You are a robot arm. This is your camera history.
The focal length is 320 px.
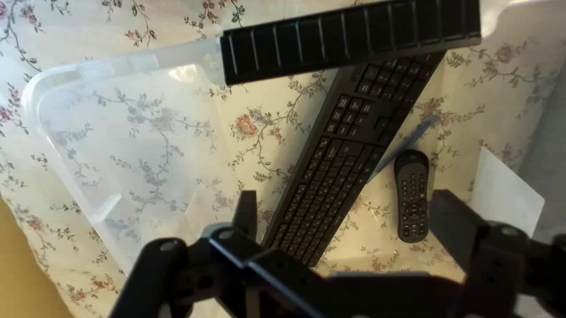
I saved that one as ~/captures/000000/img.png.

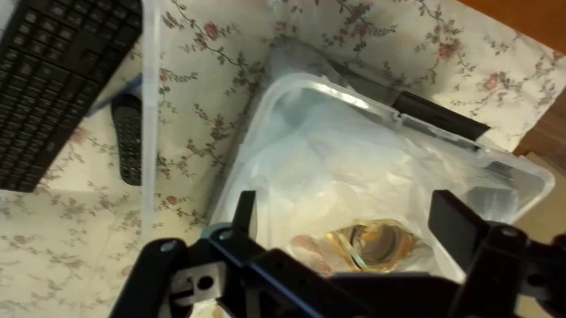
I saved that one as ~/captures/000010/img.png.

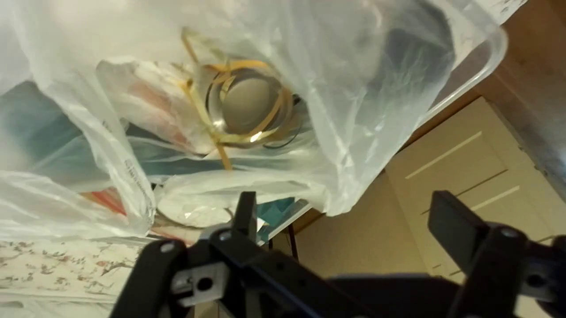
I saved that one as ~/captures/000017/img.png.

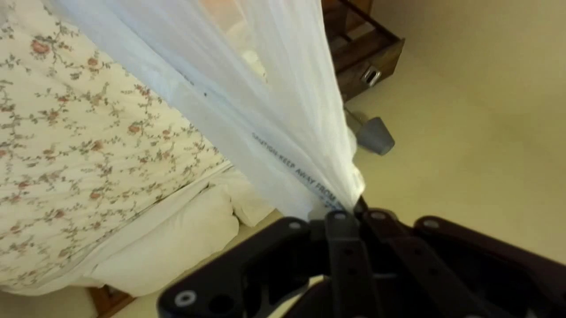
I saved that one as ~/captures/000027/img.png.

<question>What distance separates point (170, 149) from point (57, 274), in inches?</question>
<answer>27.9</answer>
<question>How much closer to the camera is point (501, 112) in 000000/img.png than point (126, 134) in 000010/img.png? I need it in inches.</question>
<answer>3.3</answer>
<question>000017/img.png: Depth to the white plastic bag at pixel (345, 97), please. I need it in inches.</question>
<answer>9.6</answer>
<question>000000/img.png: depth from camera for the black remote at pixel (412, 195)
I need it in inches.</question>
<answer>20.6</answer>
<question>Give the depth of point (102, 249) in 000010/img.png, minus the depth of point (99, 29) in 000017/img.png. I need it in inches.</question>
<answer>21.4</answer>
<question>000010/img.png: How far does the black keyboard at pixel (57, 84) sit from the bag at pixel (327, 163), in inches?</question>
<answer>16.6</answer>
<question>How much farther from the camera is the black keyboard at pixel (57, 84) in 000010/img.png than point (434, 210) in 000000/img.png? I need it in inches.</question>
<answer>12.5</answer>
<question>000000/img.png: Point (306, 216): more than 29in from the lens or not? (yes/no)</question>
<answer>No.</answer>
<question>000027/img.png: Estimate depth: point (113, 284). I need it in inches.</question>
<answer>57.7</answer>
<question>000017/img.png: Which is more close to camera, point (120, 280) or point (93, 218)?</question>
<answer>point (93, 218)</answer>
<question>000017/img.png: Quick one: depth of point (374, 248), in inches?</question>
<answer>88.9</answer>
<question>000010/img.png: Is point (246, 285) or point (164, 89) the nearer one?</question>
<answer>point (246, 285)</answer>
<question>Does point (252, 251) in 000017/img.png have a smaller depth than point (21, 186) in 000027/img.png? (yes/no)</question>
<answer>Yes.</answer>
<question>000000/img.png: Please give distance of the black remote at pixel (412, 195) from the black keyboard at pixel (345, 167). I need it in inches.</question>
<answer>5.0</answer>
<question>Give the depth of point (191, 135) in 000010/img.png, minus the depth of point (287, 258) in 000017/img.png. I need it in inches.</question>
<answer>19.6</answer>
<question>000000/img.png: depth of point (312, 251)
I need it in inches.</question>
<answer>23.5</answer>
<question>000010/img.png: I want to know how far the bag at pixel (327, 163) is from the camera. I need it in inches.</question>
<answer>12.3</answer>
